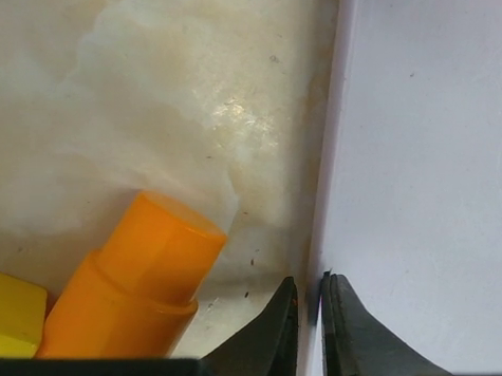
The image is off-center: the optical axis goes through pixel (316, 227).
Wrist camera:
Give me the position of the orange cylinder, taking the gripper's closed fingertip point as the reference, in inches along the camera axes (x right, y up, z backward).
(-1.8, 0.0, 1.7)
